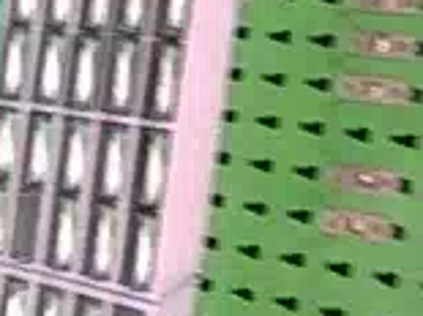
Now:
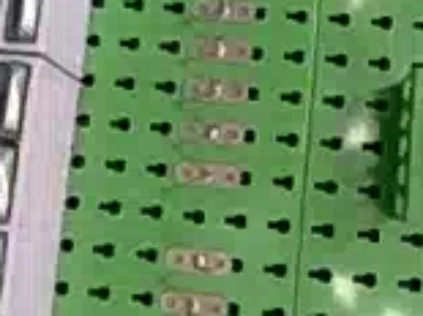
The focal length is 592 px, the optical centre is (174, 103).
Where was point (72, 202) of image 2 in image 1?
[230, 116]
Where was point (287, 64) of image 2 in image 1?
out of view
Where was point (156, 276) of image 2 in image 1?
[315, 194]
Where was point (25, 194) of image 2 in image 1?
[188, 94]
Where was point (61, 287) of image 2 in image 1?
[217, 200]
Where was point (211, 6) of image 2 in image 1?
out of view
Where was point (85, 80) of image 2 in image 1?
out of view
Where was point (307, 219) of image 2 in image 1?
out of view
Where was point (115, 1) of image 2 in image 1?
out of view
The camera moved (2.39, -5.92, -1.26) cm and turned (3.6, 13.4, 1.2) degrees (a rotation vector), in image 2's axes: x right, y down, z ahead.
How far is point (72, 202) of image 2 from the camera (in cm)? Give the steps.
In image 1: (230, 116)
Lens distortion: small
Corrected for the turn = (230, 116) rotated by (-3.6, -13.4, -1.2) degrees = (91, 154)
Shift in y = 154 − 202 = -48 px
Pixels from centre = 154 − 103 = 51 px
Depth = (focal length × move down − pixels from centre × move ahead) / shift = (592 × (-5.92) − 51 × (-1.26)) / (-48) = (-3504.64 − (-64.26)) / (-48) = -3440.38 / (-48) = 71.7 cm
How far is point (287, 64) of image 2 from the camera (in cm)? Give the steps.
In image 1: out of view, so can't triangulate
Depth ≈ 69.5 cm
